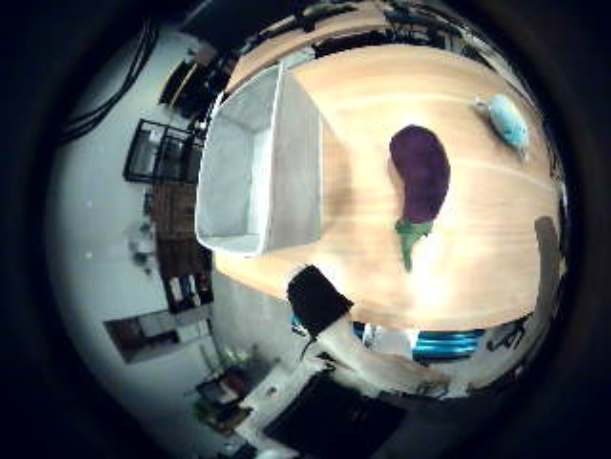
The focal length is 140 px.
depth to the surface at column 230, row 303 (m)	1.86
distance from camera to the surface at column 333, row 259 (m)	0.29
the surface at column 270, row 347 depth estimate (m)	1.48
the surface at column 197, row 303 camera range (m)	1.88
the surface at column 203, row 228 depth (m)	0.29
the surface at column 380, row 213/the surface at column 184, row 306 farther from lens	surface at column 184, row 306
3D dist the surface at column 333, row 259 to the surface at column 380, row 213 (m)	0.13
